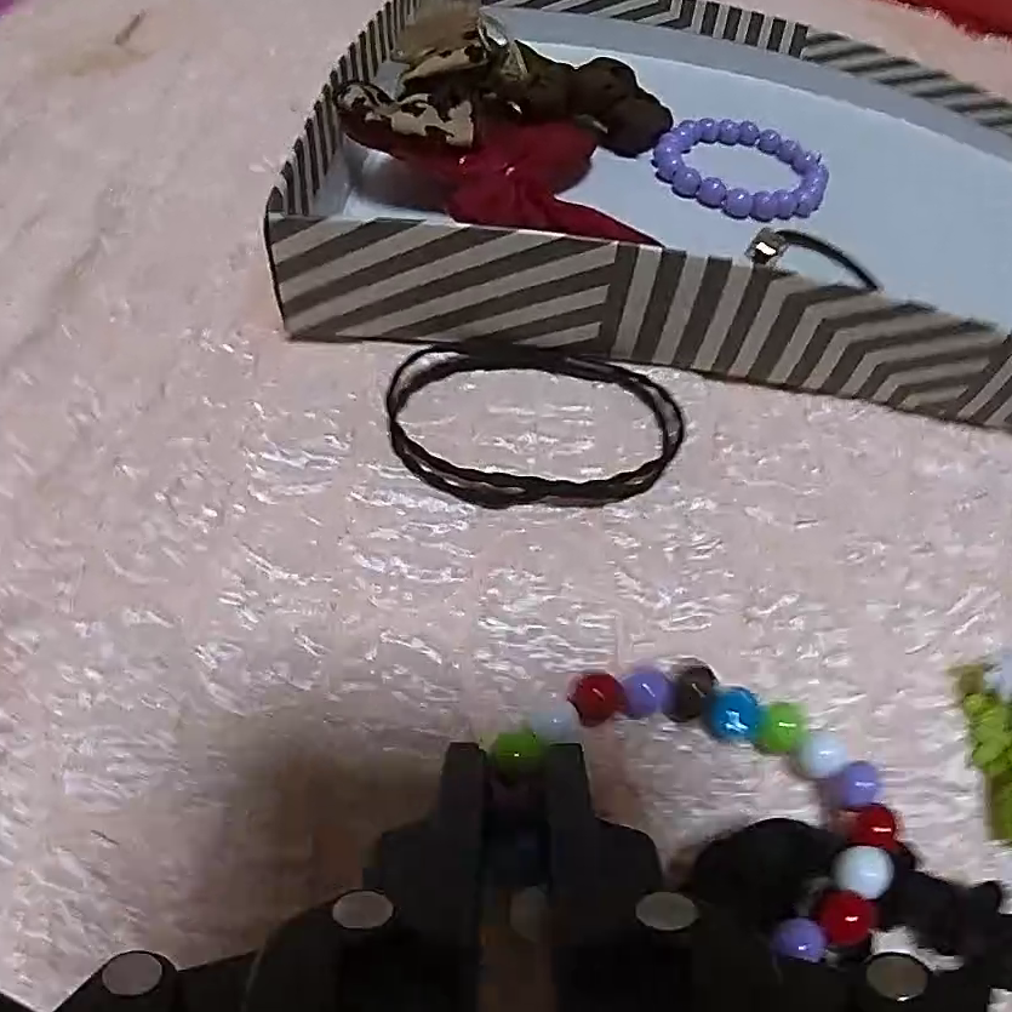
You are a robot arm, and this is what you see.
Input: Work out how far the striped box at (352,279) is from the black scrunchie at (427,366). Use mm. Use a full sentence.
Output: The Euclidean distance from the striped box at (352,279) to the black scrunchie at (427,366) measures 28 mm.
Input: how big is the black scrunchie lengthwise
Use mm. Use a full sentence.
Output: At its longest, the black scrunchie measures roughly 68 mm.
Input: Say the depth of the black scrunchie. Use mm. Use a full sentence.
Output: The black scrunchie is at a depth of 173 mm.
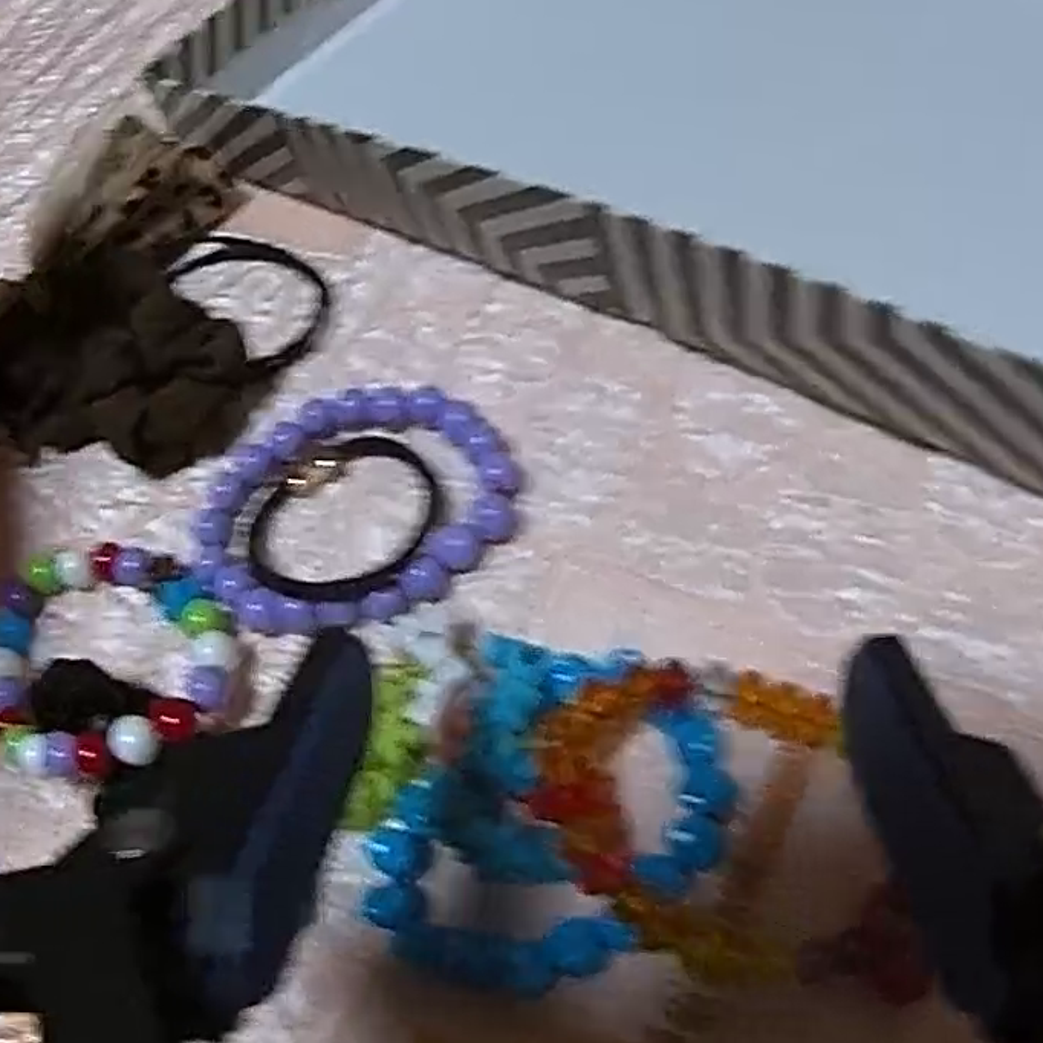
Input: Say the depth of the black elastic at (373,441). Use mm. Use a full sentence.
Output: The black elastic at (373,441) is at a depth of 204 mm.
